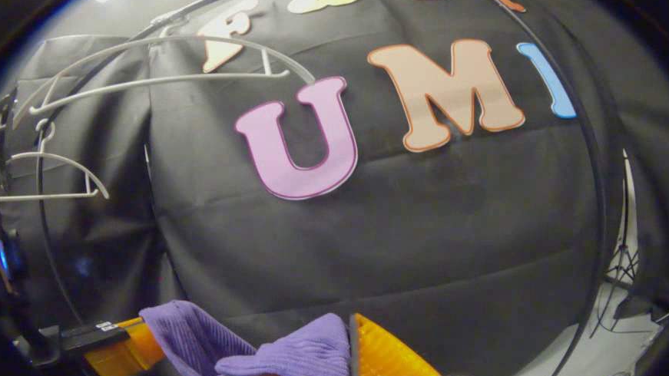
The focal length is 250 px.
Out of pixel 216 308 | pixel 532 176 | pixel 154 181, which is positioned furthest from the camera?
pixel 154 181

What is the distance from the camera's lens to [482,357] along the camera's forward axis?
424mm

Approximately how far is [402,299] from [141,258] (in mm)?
682

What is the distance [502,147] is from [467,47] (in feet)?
1.038

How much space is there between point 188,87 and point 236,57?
182 mm

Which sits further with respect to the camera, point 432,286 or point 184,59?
point 184,59

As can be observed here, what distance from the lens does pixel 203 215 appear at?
555 mm

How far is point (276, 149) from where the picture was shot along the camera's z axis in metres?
0.580

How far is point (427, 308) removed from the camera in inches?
18.84

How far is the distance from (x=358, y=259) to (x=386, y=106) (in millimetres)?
398

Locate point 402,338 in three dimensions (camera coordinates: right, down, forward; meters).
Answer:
(0.168, 0.419, 0.481)

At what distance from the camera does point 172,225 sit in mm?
569

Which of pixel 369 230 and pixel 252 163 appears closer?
pixel 369 230

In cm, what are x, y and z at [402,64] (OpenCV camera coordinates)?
(15.2, -33.1, 49.0)

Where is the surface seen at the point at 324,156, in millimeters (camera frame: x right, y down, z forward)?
(-23, -81, 558)

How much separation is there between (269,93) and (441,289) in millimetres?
695

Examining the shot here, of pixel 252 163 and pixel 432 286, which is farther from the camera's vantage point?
pixel 252 163

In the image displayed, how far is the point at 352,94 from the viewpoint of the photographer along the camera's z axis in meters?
0.535

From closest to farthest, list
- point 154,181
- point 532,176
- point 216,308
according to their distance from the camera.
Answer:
point 532,176
point 216,308
point 154,181

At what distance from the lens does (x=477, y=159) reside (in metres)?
0.477

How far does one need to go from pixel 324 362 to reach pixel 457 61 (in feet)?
2.207

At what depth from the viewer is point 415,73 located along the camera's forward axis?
0.487 meters

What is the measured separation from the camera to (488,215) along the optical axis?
466mm
